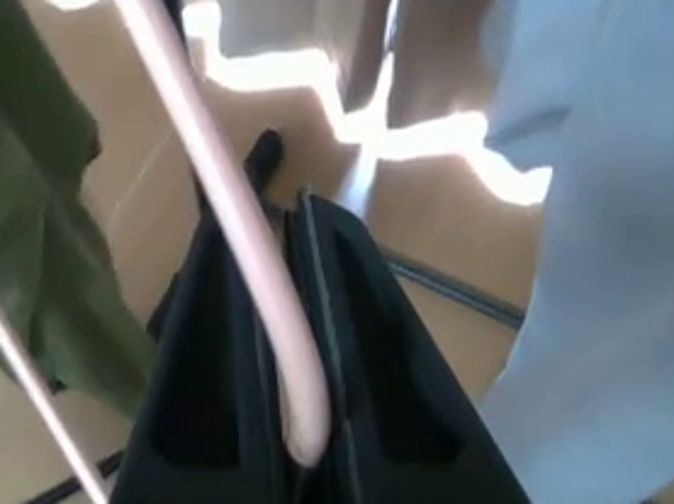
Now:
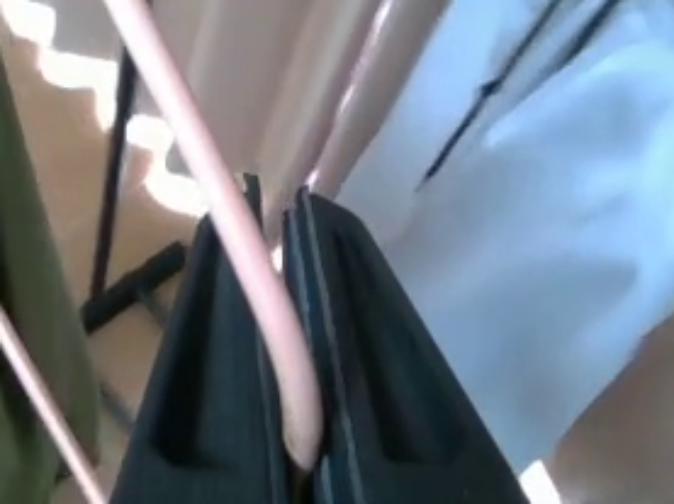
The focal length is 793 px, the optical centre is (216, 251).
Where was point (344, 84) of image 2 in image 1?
out of view
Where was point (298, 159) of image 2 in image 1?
out of view
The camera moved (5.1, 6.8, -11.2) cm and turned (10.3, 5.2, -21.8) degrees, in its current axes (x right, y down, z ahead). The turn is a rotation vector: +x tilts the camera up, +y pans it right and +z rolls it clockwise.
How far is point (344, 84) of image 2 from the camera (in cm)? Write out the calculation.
Match in image 1: out of view, so can't triangulate
Estimated depth ≈ 105.3 cm
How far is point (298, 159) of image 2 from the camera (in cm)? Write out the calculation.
Match in image 1: out of view, so can't triangulate
Estimated depth ≈ 122.9 cm
